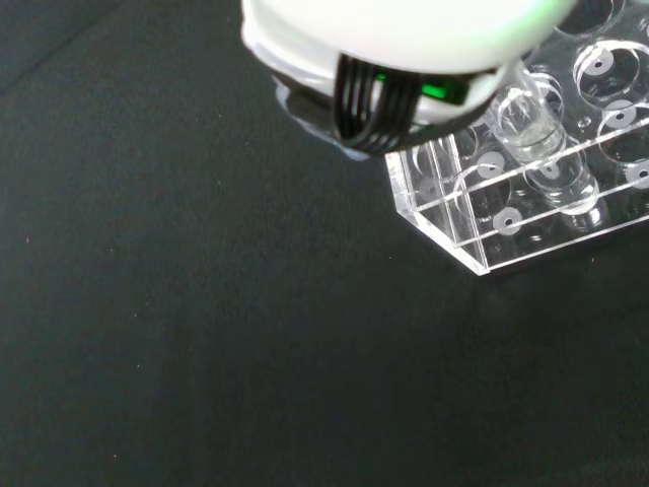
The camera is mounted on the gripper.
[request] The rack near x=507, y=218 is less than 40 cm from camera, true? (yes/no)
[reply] Yes
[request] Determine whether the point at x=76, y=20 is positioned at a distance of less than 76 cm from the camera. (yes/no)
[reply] Yes
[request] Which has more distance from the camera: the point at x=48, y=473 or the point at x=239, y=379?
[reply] The point at x=48, y=473, it's more distant.
